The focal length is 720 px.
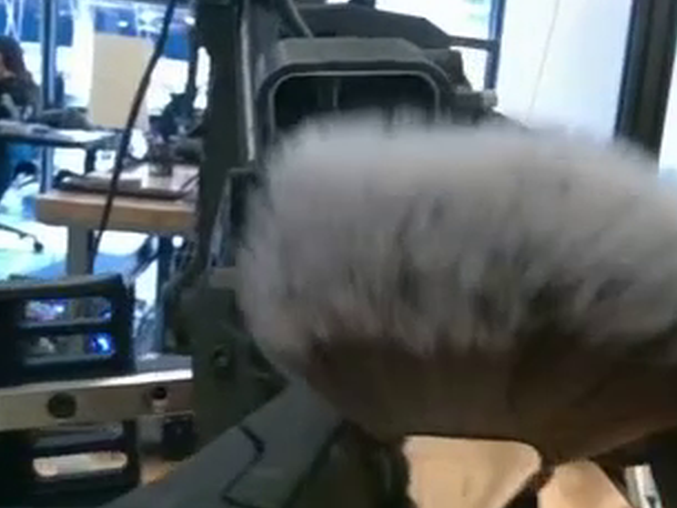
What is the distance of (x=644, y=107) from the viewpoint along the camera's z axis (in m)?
0.591

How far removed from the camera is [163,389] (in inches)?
7.23

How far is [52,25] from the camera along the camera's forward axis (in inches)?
171.75

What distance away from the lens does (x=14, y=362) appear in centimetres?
19.0

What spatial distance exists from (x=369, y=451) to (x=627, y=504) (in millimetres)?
578

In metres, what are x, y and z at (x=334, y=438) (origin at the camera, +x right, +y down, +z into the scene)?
(0.000, 0.019, 0.074)

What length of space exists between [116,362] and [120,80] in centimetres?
199.0

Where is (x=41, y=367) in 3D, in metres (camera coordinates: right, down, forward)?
(-0.072, 0.028, 0.191)

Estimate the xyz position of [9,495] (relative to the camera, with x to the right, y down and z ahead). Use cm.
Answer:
(-8.1, 6.1, 19.5)

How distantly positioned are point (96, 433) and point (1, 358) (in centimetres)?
2.9

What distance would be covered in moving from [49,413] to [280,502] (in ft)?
0.455

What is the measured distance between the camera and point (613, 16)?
3923 mm

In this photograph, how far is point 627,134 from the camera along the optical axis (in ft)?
1.974

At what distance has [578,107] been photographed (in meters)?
3.977

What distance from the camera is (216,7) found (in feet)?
1.363

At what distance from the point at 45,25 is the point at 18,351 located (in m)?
4.651

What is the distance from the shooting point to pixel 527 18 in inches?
156.45

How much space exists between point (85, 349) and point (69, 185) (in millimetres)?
1971
